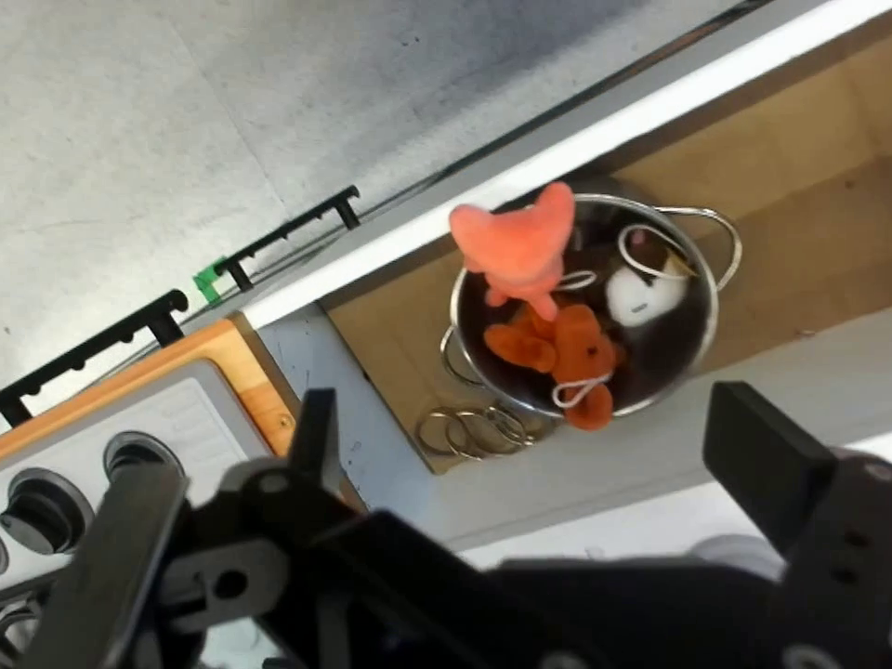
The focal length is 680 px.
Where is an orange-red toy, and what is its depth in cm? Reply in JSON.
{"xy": [564, 347], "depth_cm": 35.5}
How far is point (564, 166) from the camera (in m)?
0.284
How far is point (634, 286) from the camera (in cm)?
33.5
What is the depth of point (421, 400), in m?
0.427
